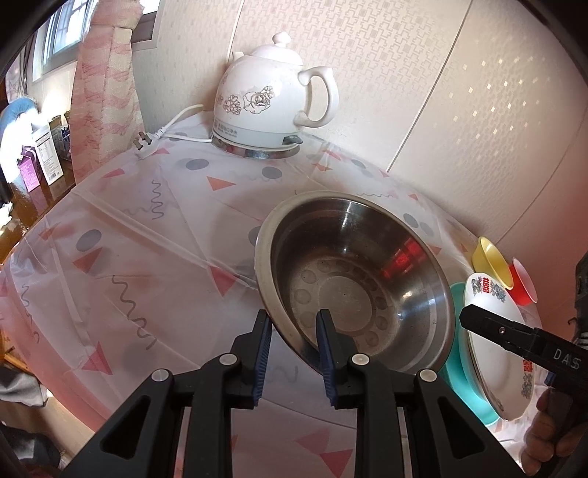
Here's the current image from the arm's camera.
- true distance the spot at pixel (346, 114) to the spot at pixel (449, 212): 319 millimeters.
- true distance the spot at pixel (220, 305) to the spot at pixel (343, 426): 128 millimeters.
- true distance the spot at pixel (202, 289) to the spot at pixel (406, 228): 190 millimeters.
- the spot at pixel (343, 426) depth from viewpoint: 125 millimeters.
- depth order the spot at pixel (406, 228) vs the spot at pixel (449, 212) - farther: The spot at pixel (449, 212).
- depth at the spot at pixel (202, 289): 161 millimeters.
- closer to camera (the spot at pixel (187, 278) vs the spot at pixel (346, 114)): The spot at pixel (187, 278).
